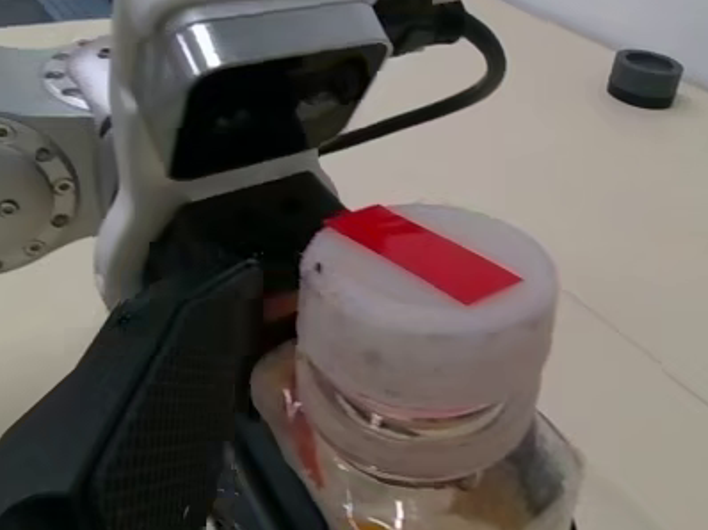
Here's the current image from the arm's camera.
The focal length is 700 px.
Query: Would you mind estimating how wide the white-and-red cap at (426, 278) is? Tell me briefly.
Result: The estimated width of the white-and-red cap at (426, 278) is 0.039 m.
